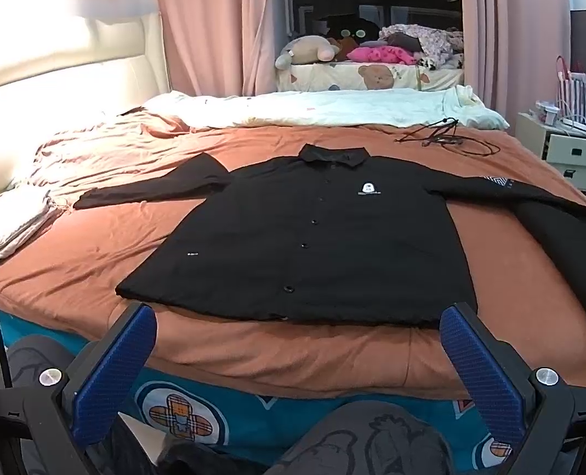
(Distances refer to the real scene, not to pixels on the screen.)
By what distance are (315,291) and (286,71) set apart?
1668 millimetres

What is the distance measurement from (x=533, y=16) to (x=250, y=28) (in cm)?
173.1

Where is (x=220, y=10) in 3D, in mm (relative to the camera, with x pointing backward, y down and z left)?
(-1608, -1273, 420)

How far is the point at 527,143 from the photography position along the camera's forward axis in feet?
5.367

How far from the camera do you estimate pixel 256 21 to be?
1613mm

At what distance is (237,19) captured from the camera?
1635mm

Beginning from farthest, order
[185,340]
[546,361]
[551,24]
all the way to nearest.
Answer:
[551,24] → [185,340] → [546,361]

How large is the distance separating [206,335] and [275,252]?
6.94 inches

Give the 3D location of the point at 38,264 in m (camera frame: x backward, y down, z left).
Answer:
(-0.549, 0.065, 0.505)

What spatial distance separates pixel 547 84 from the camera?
1.552m

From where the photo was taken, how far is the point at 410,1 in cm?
189.2

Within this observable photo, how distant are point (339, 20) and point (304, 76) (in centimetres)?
61.0

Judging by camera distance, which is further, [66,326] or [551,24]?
[551,24]

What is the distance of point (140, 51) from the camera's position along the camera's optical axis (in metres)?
1.505

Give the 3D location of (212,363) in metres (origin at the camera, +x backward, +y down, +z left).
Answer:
(-0.404, 0.158, 0.099)

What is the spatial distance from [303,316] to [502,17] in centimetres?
203.8

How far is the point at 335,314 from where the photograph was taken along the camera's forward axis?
15.75 inches

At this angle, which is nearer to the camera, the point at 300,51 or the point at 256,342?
the point at 256,342

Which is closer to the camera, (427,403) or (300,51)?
(427,403)

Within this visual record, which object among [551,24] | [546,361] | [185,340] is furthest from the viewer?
[551,24]

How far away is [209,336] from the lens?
41.4 centimetres

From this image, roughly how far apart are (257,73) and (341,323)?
1718 millimetres

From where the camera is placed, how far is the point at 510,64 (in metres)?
1.549
